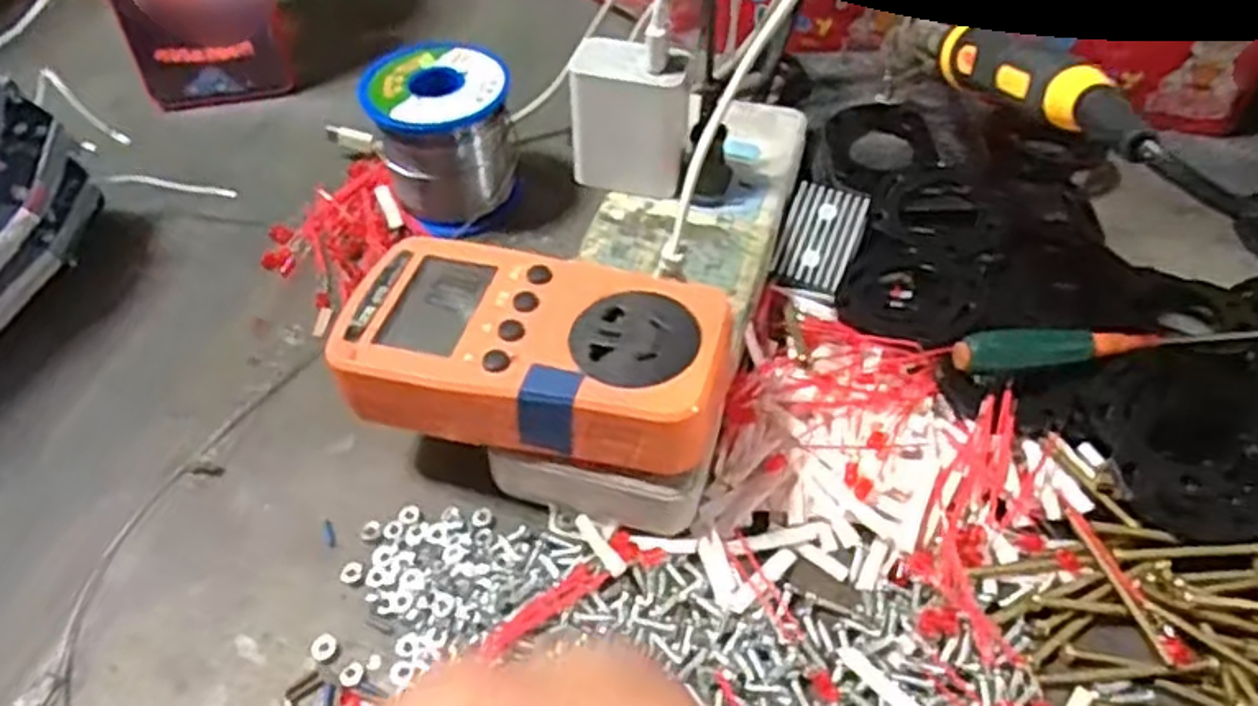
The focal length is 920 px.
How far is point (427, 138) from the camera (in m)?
0.403
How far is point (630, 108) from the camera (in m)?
0.370
